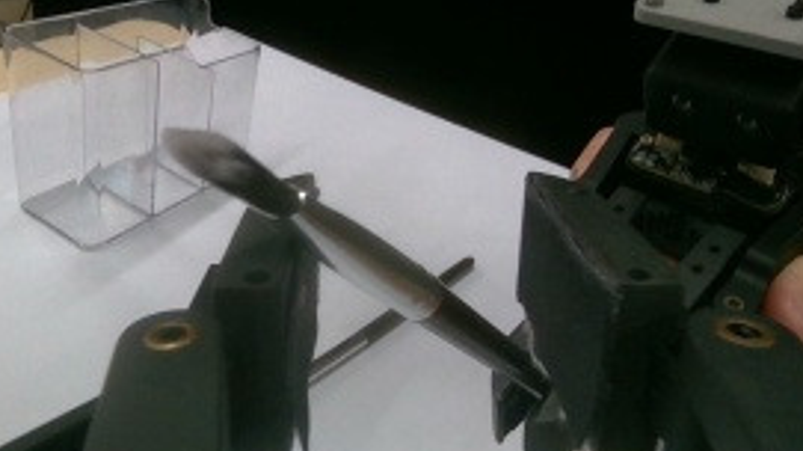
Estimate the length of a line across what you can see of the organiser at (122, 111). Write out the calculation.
Real size ≈ 13.2 cm
Opposite edges: (14, 143), (253, 99)
Size in pixels = √((253 - 14)² + (143 - 99)²) = 243 px
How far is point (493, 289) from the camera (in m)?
0.372
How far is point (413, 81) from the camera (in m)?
0.992
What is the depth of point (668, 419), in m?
0.072
